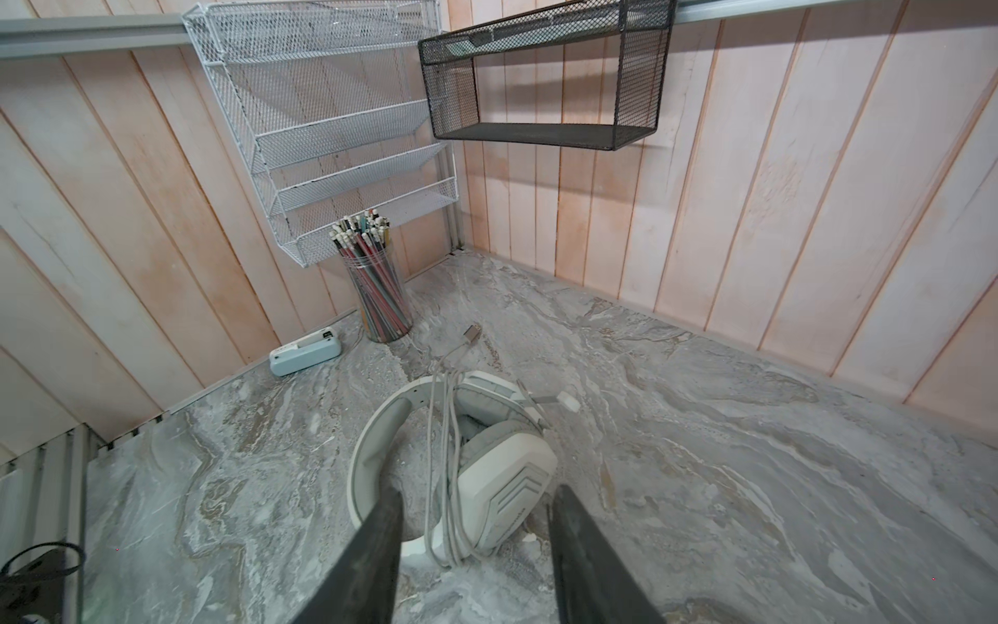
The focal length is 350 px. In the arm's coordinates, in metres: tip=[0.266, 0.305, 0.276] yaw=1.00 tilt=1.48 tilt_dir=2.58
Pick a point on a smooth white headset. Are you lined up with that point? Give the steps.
Smooth white headset: pixel (507, 464)
Where the gripper would land if lowered vertically: below the picture
Error right in the picture ≈ 0.010 m
Error up in the picture ≈ 0.120 m
Picture right, in the arm's axes = (cos(yaw), sin(yaw)) = (cos(1.00), sin(1.00)) = (0.540, 0.841)
Picture up, in the arm's axes = (-sin(yaw), cos(yaw)) = (-0.841, 0.540)
Move = error right × picture right + error up × picture up = 0.010 × (0.540, 0.841) + 0.120 × (-0.841, 0.540) = (-0.096, 0.073) m
Goal = tip + move = (0.266, 0.305) + (-0.096, 0.073) = (0.170, 0.378) m
Distance to move = √((-0.096)² + 0.073²) = 0.121 m
Lined up (within 0.02 m)? 0.121 ≥ 0.02, so no
